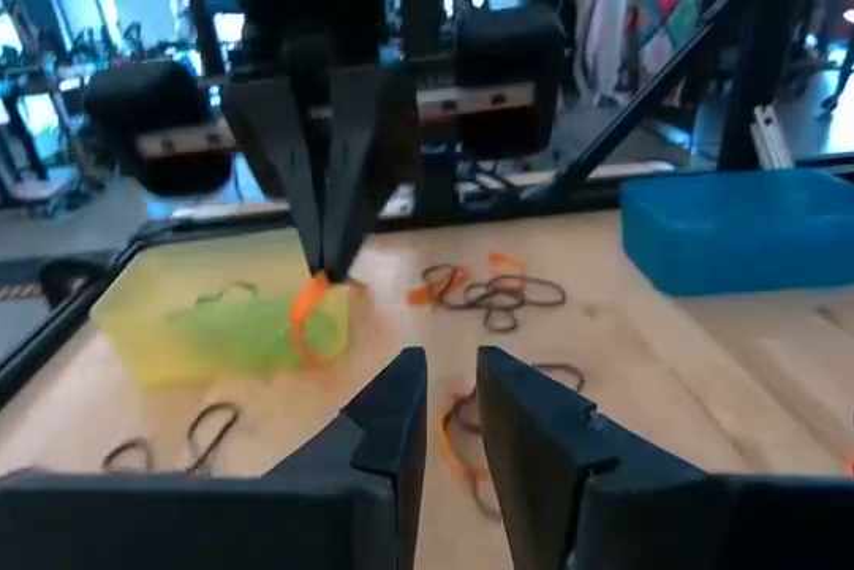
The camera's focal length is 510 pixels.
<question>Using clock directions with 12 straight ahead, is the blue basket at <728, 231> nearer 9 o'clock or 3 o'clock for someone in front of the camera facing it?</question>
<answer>9 o'clock</answer>
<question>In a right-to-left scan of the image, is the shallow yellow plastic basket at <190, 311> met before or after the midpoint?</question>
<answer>after</answer>
